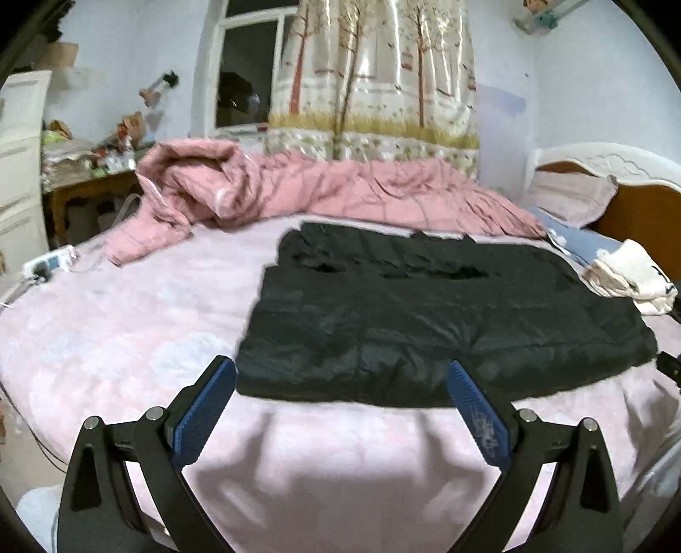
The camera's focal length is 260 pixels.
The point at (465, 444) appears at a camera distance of 0.137 m.
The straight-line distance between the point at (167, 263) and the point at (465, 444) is 0.496 m.
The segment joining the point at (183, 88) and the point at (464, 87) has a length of 1.770 m.
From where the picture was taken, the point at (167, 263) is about 0.398 m away.
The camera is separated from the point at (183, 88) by 1.134 m.
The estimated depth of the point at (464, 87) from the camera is 1.062 m.
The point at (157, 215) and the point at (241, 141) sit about 1.072 m from each other.
